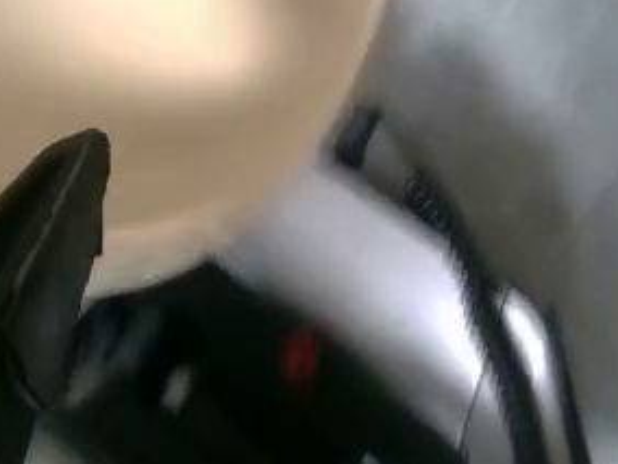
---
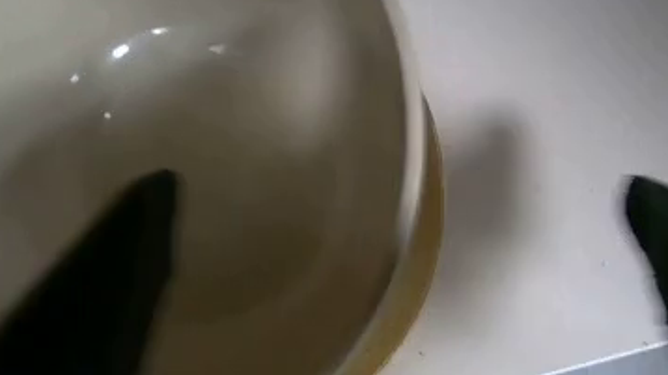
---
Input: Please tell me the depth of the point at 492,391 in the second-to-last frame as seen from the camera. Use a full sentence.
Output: The z-distance from the camera to the point at 492,391 in the second-to-last frame is 44.0 cm.
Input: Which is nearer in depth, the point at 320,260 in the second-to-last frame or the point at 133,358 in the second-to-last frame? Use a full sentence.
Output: Looking at the point at 320,260 in the second-to-last frame and the point at 133,358 in the second-to-last frame, what sits nearer the lens is the point at 320,260 in the second-to-last frame.
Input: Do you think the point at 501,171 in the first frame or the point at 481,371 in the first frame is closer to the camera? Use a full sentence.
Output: Between the point at 481,371 in the first frame and the point at 501,171 in the first frame, the nearer to the camera turns out to be the point at 481,371 in the first frame.
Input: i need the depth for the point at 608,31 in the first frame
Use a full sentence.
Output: The z-distance from the camera to the point at 608,31 in the first frame is 62.2 cm.
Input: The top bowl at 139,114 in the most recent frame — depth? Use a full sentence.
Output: In camera coordinates, the top bowl at 139,114 in the most recent frame has a depth of 17.2 cm.
